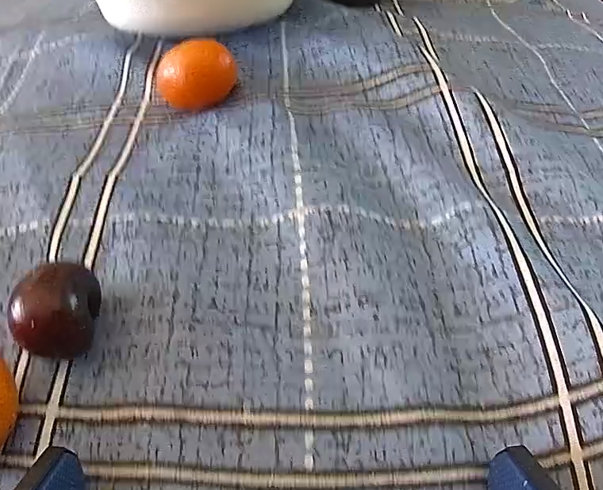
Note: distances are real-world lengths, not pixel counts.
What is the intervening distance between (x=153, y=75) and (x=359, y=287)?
0.531ft

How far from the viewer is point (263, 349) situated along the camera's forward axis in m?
0.127

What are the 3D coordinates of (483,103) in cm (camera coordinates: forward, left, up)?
(19.0, -7.6, 6.1)

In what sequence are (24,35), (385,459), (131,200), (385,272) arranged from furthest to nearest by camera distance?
1. (24,35)
2. (131,200)
3. (385,272)
4. (385,459)

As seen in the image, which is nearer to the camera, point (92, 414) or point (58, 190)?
point (92, 414)

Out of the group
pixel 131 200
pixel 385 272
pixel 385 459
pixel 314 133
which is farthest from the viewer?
pixel 314 133

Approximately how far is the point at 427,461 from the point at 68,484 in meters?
0.084

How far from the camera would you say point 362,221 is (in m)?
0.157

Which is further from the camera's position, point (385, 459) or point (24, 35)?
point (24, 35)

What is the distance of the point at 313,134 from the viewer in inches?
7.41

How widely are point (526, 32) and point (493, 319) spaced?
0.240 meters

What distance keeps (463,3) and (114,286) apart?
309 mm

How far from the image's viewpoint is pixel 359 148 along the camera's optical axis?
0.598 feet

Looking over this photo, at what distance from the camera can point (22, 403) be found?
4.48 inches

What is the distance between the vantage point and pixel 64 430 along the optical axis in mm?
110

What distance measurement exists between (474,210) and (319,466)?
98 mm

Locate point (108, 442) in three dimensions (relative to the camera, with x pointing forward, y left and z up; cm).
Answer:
(10.8, 4.9, -4.9)

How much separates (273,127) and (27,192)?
102 millimetres

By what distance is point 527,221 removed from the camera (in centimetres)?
15.6

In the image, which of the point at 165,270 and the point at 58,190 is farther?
the point at 58,190

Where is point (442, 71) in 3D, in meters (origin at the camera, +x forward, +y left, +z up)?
(0.204, -0.063, 0.080)

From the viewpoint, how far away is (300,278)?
142 millimetres

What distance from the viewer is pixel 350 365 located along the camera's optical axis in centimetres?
12.3
